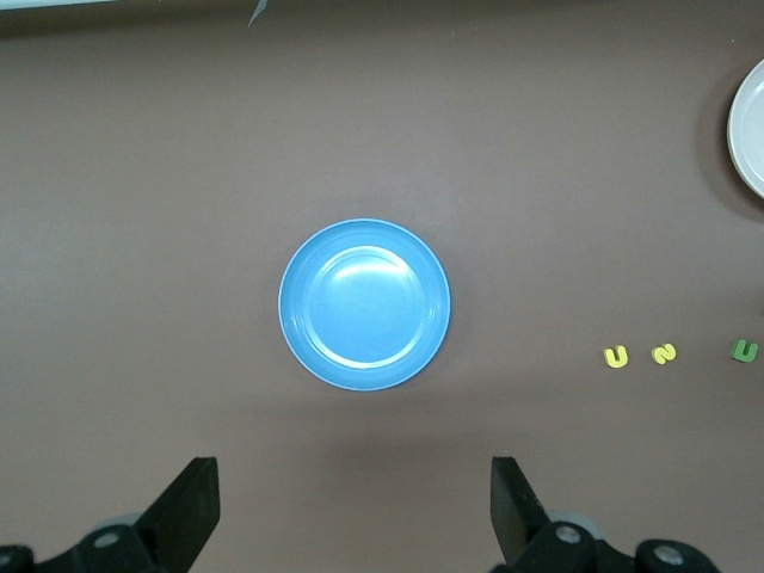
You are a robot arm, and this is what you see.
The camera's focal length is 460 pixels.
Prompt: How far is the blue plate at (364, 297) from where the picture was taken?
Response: 21.6 inches or so.

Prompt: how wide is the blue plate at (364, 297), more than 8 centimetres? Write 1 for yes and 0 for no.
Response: 1

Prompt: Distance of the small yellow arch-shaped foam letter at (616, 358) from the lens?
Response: About 21.4 inches from the camera.

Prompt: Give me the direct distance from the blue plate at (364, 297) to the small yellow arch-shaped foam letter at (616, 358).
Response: Looks like 12.0 inches.

